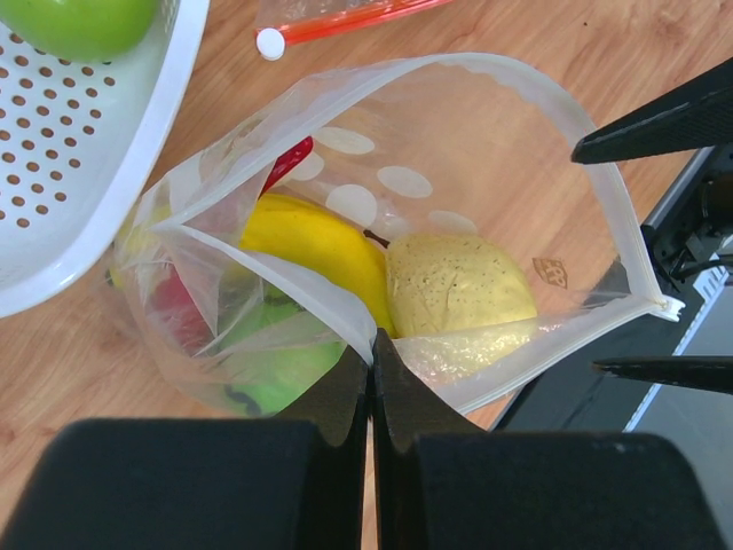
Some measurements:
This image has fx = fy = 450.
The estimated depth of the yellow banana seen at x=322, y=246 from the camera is 10.0 in.
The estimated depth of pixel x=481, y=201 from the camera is 14.5 in.
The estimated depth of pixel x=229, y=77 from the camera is 11.5 in.
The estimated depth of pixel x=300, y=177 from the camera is 10.9 in.
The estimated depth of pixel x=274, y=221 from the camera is 9.9 in.
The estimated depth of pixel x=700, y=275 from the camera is 18.4 in.
